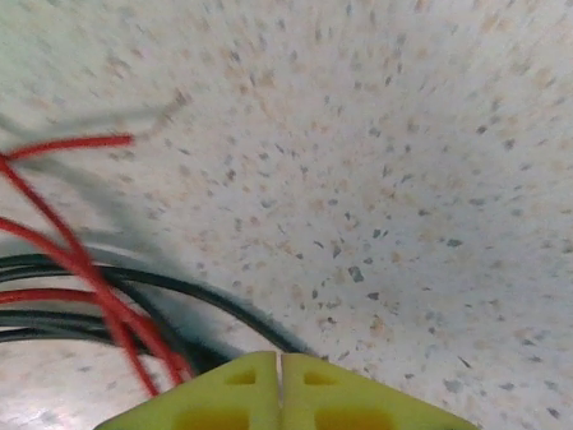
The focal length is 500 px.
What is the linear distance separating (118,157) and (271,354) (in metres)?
0.081

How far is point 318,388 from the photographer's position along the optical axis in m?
0.077

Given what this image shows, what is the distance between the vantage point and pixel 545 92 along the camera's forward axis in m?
0.137

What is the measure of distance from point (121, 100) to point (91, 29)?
0.92 inches

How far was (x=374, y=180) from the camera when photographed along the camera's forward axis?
13.9cm

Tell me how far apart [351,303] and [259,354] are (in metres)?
0.055

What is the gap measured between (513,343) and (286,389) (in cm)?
8.7

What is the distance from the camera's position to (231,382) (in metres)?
0.080

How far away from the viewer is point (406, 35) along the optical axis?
0.139 meters

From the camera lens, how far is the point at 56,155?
144 millimetres

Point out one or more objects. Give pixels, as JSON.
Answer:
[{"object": "strands", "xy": [18, 304]}]

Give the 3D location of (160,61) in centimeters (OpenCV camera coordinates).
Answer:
(-3.7, -4.5, 14.3)

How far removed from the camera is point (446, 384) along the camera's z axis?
0.139 m

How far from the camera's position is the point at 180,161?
5.60 inches

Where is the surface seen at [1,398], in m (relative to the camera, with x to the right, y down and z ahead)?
(-0.083, 0.054, 0.145)
